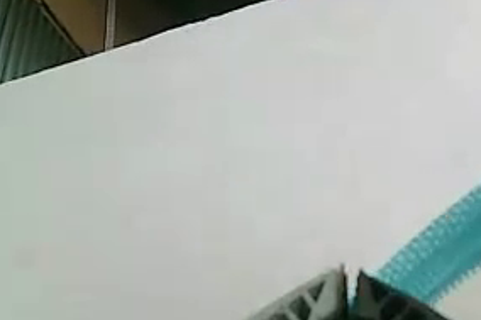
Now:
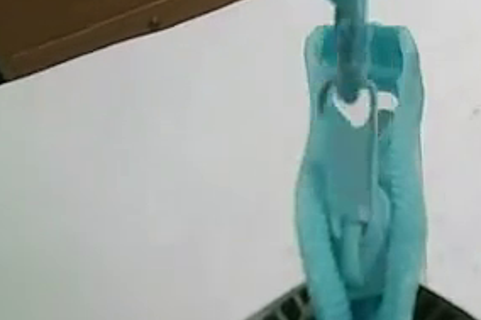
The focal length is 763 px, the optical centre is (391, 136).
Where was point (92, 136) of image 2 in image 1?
[347, 60]
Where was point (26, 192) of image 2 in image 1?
[285, 107]
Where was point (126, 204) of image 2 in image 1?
[373, 129]
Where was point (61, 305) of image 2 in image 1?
[307, 218]
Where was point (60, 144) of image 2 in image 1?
[318, 65]
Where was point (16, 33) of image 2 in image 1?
out of view
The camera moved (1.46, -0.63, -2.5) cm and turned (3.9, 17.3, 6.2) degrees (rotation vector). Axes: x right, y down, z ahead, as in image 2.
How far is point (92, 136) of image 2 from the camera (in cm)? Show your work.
Match in image 1: (347, 60)
Lens distortion: small
With the camera's turn undone = (347, 60) rotated by (-3.9, -17.3, -6.2) degrees = (99, 128)
Shift in y = 128 − 136 = -8 px, too small to triangulate
Depth ≈ 60.4 cm
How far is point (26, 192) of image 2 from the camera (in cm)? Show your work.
Match in image 1: (285, 107)
Lens distortion: small
With the camera's turn undone = (285, 107) rotated by (-3.9, -17.3, -6.2) degrees = (32, 185)
Shift in y = 185 − 192 = -7 px, too small to triangulate
Depth ≈ 57.1 cm
